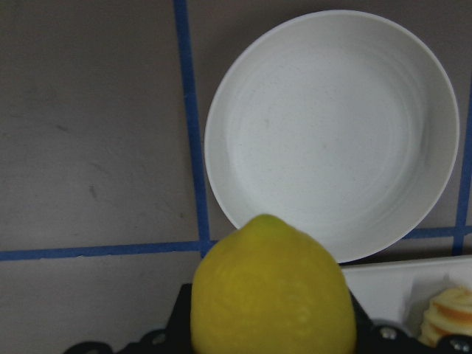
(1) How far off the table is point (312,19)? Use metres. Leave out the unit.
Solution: 0.025
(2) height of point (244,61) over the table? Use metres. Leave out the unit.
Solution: 0.024
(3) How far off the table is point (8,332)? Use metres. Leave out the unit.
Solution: 0.000
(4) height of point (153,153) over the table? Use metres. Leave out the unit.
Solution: 0.000
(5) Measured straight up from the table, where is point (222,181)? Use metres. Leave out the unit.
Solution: 0.020
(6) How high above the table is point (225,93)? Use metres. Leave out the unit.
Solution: 0.021
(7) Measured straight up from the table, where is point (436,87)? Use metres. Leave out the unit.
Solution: 0.017
